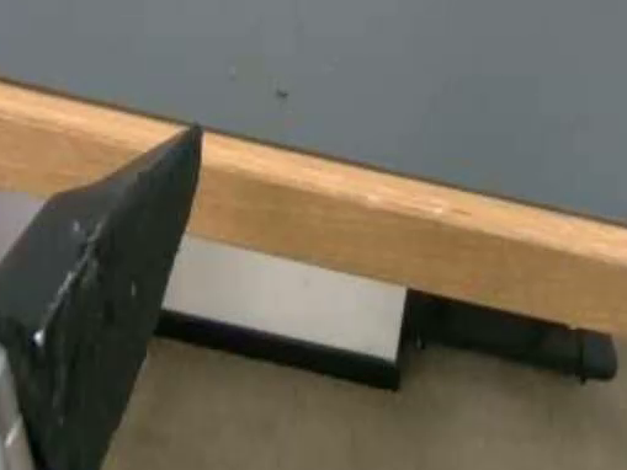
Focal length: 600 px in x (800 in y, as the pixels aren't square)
the point at (436, 236) observed depth	194 mm
estimated depth of the point at (517, 58)	264 mm
the point at (288, 134) to the point at (517, 58) straight line	122 mm
farther from lens, the point at (354, 175) or the point at (69, 326)	the point at (354, 175)
the point at (505, 418) distance to camera	1136 mm
distance camera to the point at (288, 134)	207 mm
